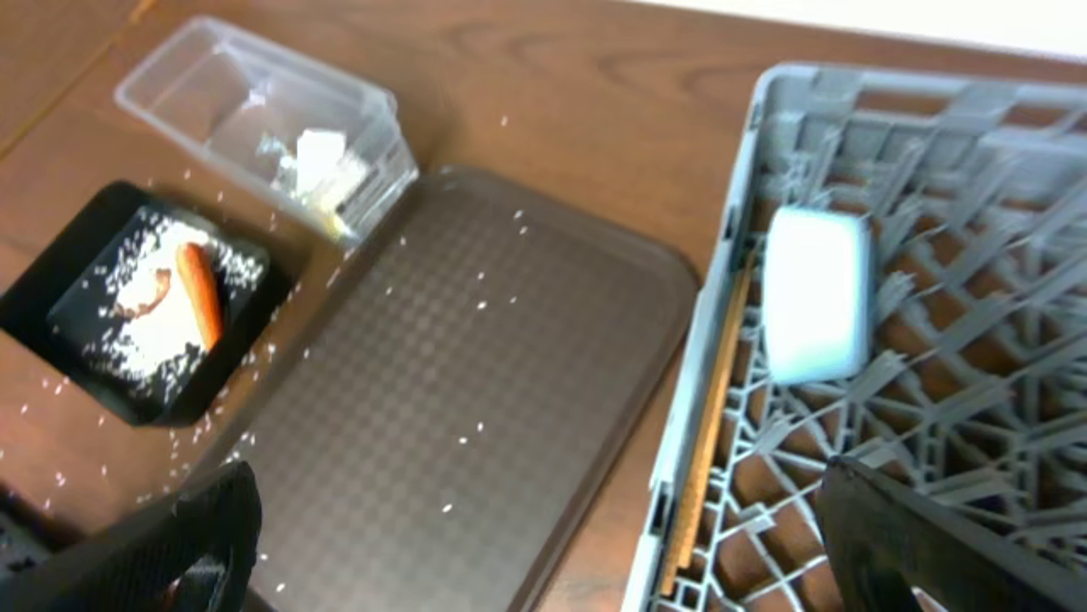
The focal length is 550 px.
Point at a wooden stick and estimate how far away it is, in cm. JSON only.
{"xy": [688, 512], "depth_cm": 36.1}
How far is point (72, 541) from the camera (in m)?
0.470
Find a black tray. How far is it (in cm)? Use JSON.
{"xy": [51, 320], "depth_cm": 57.6}
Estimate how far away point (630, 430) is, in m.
0.414
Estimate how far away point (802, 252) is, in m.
0.314
